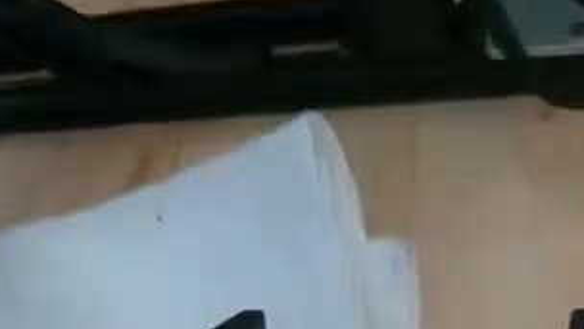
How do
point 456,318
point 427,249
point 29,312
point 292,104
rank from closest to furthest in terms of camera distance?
point 456,318 < point 427,249 < point 29,312 < point 292,104

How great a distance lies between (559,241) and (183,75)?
0.191 metres

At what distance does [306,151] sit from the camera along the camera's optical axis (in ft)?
0.895

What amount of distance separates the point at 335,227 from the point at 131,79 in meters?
0.141

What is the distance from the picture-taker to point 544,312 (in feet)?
0.641

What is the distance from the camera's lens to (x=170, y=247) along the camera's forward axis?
255 mm

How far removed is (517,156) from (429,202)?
0.138ft

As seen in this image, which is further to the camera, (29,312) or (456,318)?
(29,312)

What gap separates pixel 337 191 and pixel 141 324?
9.1 centimetres

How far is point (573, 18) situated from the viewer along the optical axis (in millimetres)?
258

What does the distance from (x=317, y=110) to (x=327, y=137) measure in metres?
0.022

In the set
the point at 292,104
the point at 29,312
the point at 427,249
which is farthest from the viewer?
the point at 292,104

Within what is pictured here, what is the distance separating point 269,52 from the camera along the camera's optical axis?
319 millimetres

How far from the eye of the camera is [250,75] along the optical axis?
304mm

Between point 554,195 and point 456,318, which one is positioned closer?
point 456,318

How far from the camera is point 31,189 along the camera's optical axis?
30.7 cm

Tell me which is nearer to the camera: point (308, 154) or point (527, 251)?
point (527, 251)

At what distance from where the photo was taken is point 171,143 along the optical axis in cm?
30.5

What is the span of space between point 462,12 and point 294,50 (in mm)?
85

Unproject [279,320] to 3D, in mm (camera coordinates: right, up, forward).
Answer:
(-4, -56, 219)

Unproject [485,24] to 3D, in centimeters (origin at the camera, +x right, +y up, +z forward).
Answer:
(8.5, 6.1, 27.1)

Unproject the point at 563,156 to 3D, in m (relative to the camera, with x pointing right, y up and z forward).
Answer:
(0.109, 0.003, 0.239)

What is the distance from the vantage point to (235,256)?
9.58 inches
